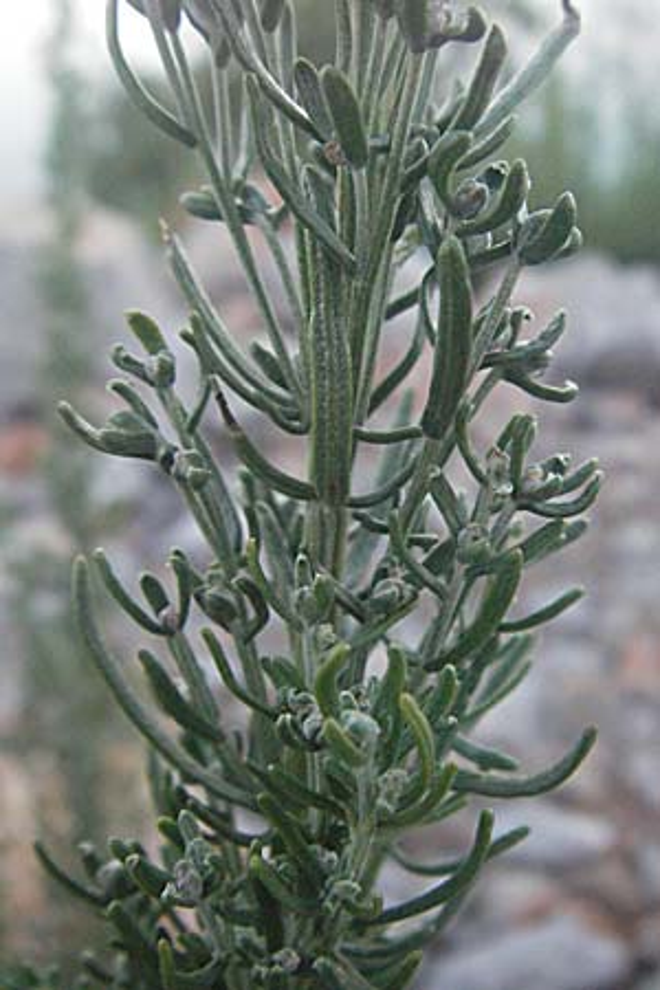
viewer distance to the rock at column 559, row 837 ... 1.408 m.
